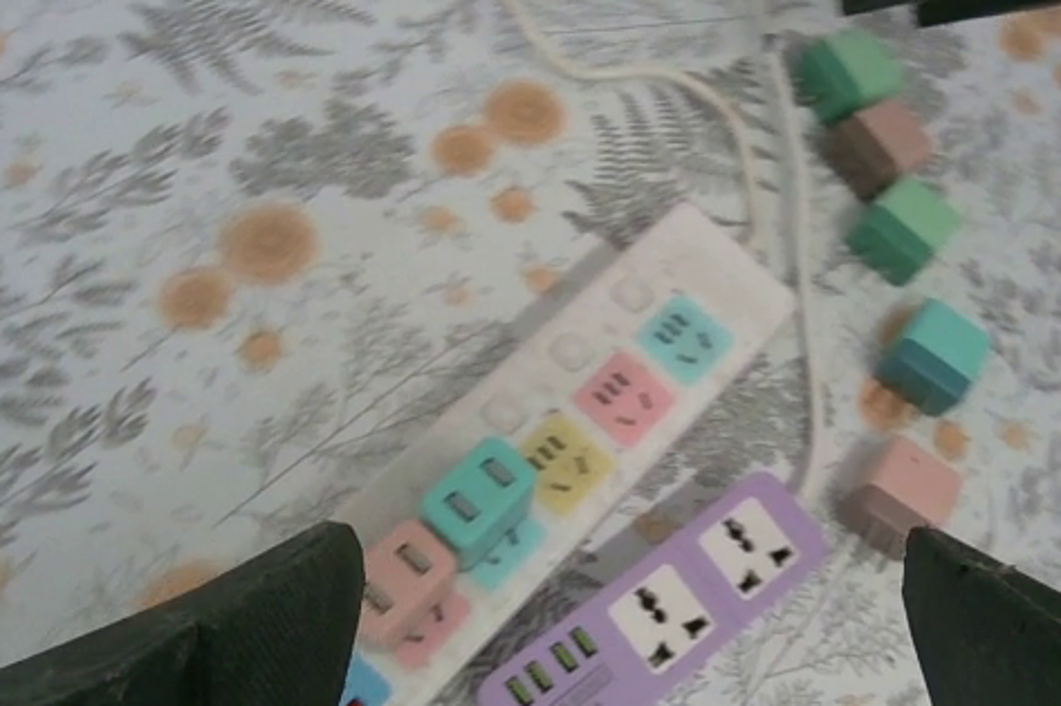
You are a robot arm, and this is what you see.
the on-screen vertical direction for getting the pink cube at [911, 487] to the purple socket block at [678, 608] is down
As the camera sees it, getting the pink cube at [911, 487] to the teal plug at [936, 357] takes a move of 21 millimetres to the right, 62 millimetres up and 26 millimetres forward.
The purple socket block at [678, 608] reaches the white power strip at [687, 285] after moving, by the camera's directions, 7 millimetres to the right, 140 millimetres up and 49 millimetres forward.
